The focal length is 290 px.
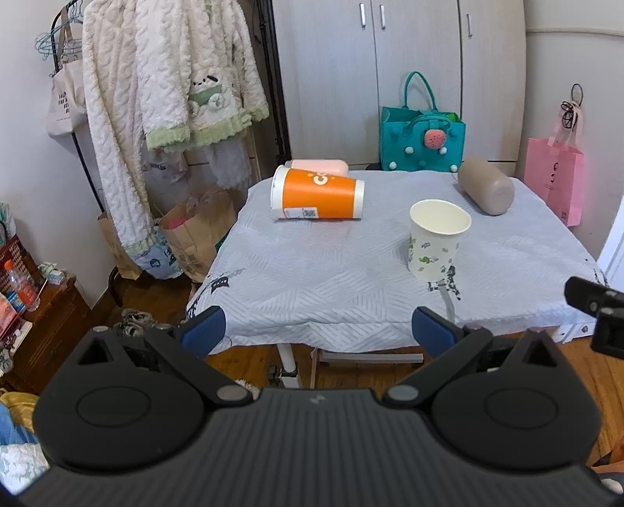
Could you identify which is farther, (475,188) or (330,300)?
(475,188)

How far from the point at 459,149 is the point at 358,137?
0.383m

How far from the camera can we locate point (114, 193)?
73.3cm

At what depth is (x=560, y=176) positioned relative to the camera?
725mm

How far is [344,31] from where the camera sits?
0.827 meters

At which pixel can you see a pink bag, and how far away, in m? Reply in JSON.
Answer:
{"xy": [554, 179], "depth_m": 0.764}

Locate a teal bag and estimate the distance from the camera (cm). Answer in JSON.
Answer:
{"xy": [423, 137], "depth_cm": 86.3}

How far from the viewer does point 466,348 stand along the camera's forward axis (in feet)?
0.249

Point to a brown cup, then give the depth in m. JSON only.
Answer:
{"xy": [486, 190], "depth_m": 0.414}

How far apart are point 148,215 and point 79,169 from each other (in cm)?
61.0

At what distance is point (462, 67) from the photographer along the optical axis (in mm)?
875

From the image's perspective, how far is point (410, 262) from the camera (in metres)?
0.338

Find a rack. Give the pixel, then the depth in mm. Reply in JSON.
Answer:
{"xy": [266, 65], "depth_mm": 1027}

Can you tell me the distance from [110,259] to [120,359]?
5.083ft

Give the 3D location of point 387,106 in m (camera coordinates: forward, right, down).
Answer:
(0.989, 0.267, -0.506)

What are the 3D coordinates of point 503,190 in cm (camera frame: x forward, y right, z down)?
(40.5, 31.1, -8.4)

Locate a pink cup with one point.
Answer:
(324,167)

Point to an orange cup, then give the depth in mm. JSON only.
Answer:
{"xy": [318, 193], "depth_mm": 423}

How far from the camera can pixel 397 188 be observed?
0.533m

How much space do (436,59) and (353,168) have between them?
563 mm

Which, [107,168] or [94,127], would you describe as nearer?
[94,127]

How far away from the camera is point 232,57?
0.815 meters

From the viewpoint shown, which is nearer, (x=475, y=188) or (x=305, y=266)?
(x=305, y=266)
